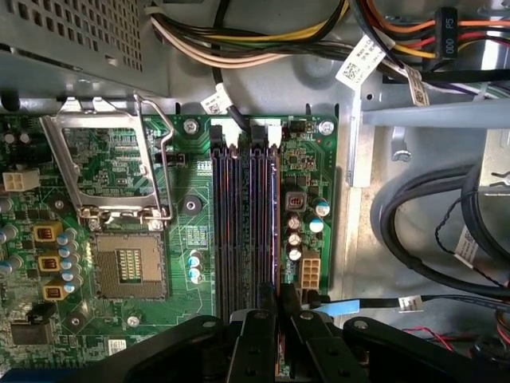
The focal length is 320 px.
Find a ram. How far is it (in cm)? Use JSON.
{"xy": [276, 224], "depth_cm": 16.7}
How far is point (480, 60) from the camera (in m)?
0.165
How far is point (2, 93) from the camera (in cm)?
15.4
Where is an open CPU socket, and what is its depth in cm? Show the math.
Pixel: (128, 264)
Endpoints: (94, 267), (164, 265)
Size in the image = √((164 - 94)² + (267 - 265)²) = 70 px
True size ≈ 4.1 cm
Depth = focal length · true size / size in the image = 320 · 4.1 / 70 = 18.7 cm
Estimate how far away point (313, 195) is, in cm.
17.6
